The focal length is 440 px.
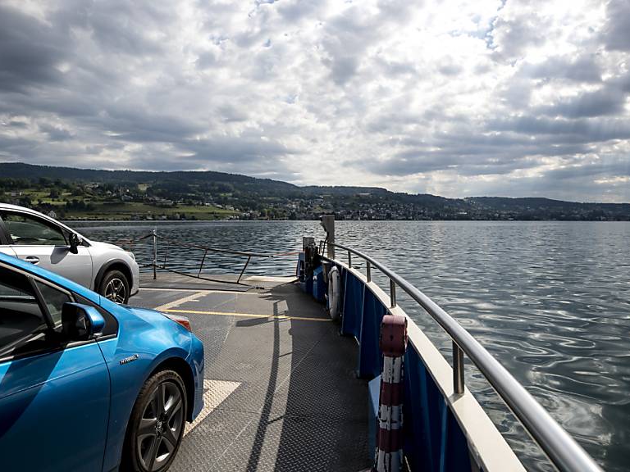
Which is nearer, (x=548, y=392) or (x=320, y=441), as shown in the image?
(x=320, y=441)

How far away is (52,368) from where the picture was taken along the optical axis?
82.9 inches

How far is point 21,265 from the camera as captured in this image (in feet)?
7.44

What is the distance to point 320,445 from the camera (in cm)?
345

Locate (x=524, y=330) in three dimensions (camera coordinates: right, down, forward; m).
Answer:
(5.49, 2.49, 11.63)

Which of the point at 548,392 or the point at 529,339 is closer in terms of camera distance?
the point at 548,392

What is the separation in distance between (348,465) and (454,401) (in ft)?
4.25

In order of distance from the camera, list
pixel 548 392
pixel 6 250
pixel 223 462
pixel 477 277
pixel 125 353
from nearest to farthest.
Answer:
pixel 125 353 → pixel 223 462 → pixel 6 250 → pixel 548 392 → pixel 477 277

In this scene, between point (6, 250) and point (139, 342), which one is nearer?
point (139, 342)

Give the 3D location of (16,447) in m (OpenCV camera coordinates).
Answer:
(-1.27, 0.90, 1.88)

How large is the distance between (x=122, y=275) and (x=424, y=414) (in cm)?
647

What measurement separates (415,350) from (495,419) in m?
3.81

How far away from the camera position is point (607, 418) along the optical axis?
637 centimetres

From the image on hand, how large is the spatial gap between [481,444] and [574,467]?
3.20ft

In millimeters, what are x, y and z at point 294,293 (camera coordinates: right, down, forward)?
(-474, 1370, 10466)

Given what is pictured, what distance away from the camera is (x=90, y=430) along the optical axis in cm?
226

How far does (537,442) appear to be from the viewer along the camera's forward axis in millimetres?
1152

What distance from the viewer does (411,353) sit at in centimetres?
329

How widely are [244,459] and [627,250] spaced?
1996 inches

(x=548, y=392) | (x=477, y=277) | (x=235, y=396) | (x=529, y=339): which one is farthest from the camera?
(x=477, y=277)

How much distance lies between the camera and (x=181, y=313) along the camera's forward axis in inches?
312

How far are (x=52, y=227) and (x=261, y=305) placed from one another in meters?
3.93

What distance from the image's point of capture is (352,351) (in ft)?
19.2
